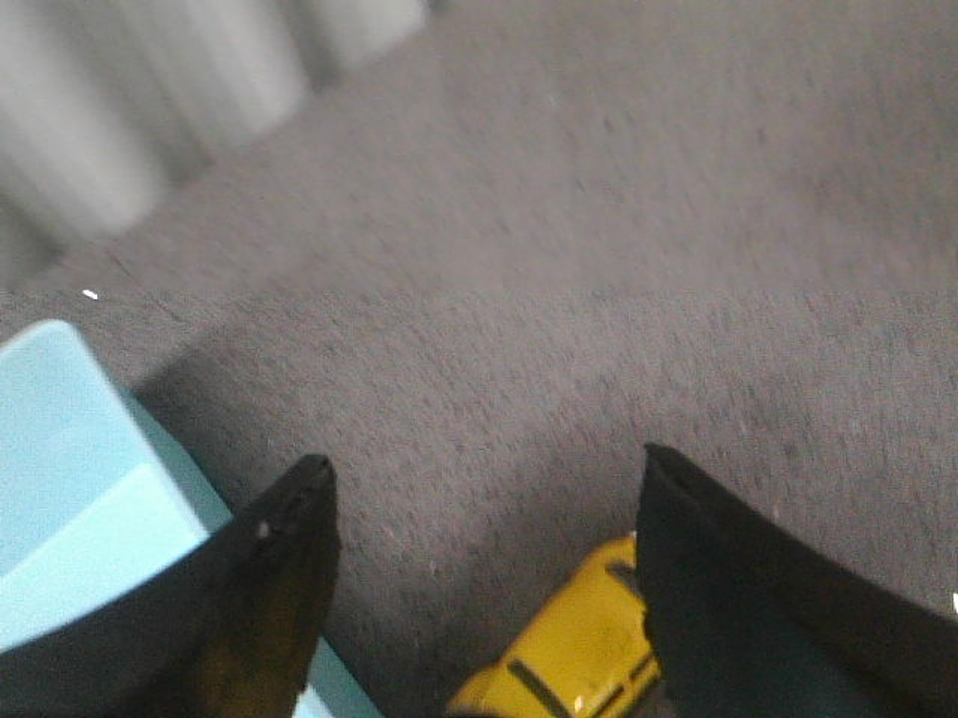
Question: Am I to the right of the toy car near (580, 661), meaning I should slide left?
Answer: No

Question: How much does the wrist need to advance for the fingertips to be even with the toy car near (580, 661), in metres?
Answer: 0.090

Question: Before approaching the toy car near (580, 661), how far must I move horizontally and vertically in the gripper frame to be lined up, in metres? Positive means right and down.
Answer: 0.034, 0.113

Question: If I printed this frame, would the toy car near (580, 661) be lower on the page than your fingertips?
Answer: Yes

